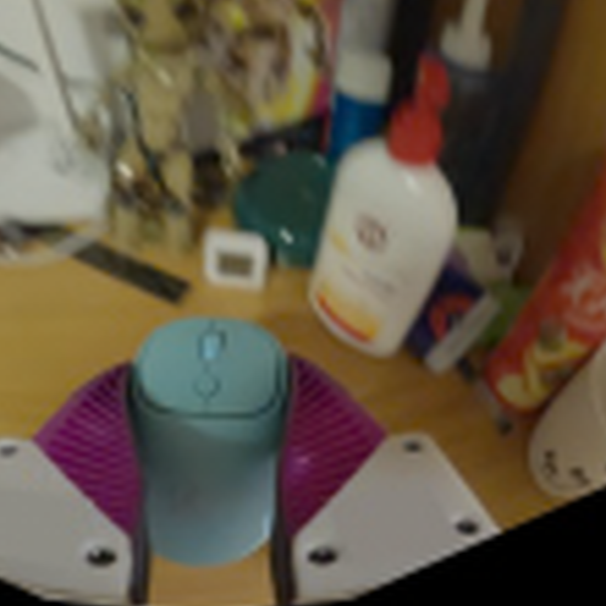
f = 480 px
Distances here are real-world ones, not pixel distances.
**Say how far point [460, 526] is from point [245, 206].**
33.4 cm

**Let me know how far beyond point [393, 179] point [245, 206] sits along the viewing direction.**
Point [245, 206] sits 13.7 cm further back.

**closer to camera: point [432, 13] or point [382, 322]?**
The nearer one is point [382, 322].

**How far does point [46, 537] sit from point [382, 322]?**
My estimate is 26.4 cm.

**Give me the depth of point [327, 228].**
31.0 cm.

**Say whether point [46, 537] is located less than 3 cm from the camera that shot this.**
No.

